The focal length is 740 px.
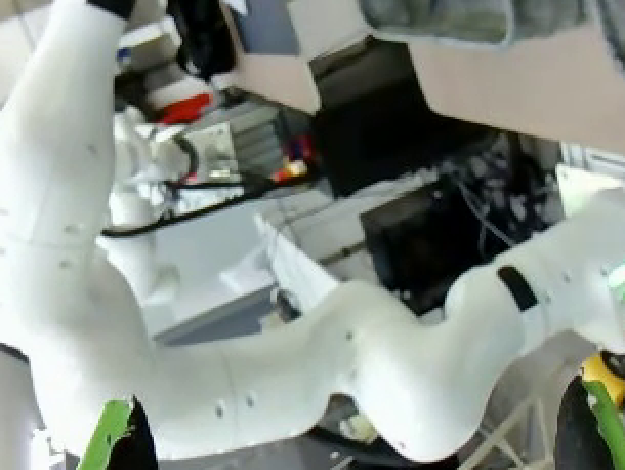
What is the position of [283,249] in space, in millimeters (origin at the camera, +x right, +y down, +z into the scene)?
(-102, 51, 2673)

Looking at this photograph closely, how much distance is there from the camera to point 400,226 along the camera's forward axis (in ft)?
9.741

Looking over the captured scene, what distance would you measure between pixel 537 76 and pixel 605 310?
29.7 cm

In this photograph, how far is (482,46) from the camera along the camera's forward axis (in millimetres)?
574

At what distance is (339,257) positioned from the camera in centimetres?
315.1

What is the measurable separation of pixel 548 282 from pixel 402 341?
0.186 metres

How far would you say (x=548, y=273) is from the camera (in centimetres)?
79.4

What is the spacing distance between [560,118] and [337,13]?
1272mm

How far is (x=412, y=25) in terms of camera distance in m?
0.746

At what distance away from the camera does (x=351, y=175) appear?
185.8 cm

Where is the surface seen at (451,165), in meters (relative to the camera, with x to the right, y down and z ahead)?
(0.556, -0.275, 2.960)

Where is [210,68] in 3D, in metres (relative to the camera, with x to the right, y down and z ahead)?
(-0.328, -0.532, 2.364)

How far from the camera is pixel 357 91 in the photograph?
180.4cm

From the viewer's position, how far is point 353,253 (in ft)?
10.412

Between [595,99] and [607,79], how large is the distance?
3.2cm

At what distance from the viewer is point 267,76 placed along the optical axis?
2.149m

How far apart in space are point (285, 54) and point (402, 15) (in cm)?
119.5

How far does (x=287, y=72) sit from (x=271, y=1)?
210 mm
